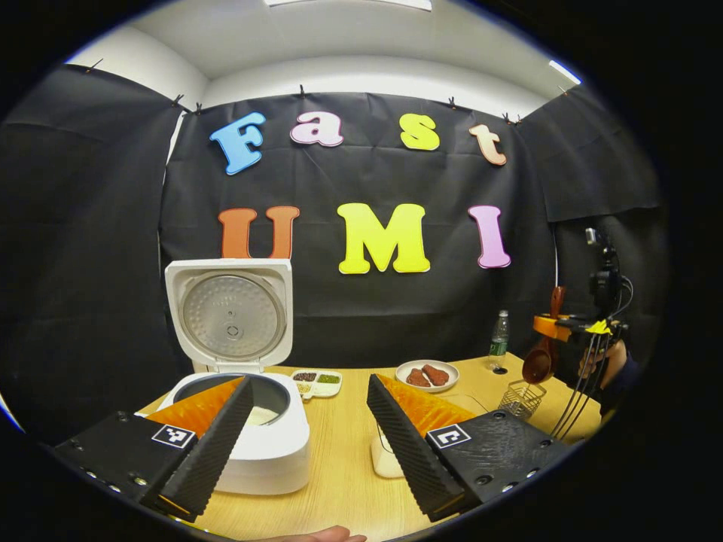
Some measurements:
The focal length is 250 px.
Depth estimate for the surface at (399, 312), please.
90.1 cm.
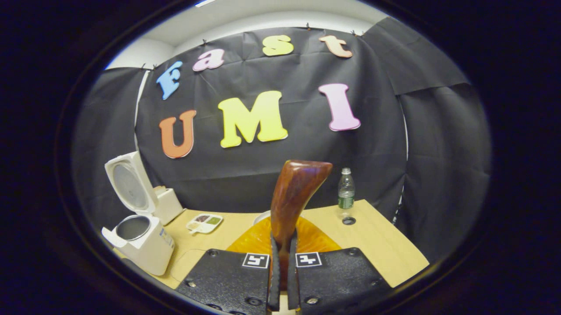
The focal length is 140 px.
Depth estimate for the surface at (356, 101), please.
66.0 cm.
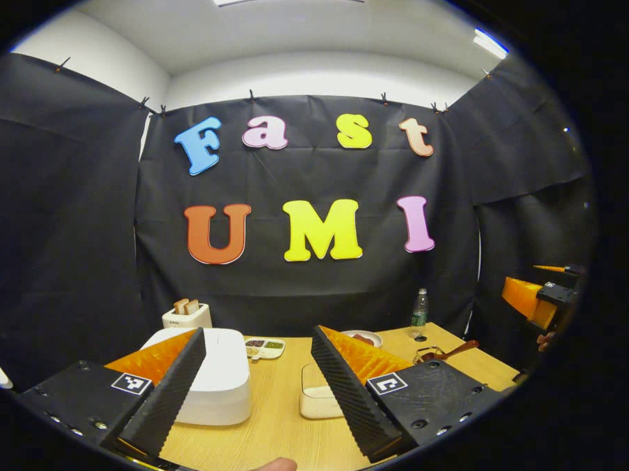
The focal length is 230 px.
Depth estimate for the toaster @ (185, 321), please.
57.9 cm.
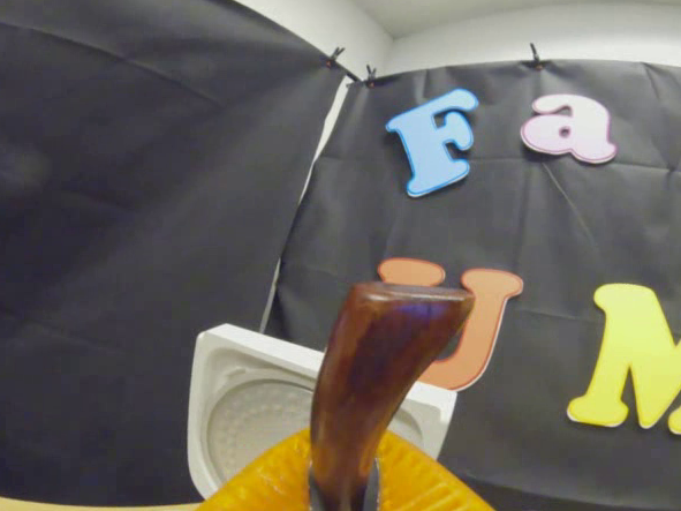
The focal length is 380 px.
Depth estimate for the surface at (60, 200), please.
62.8 cm.
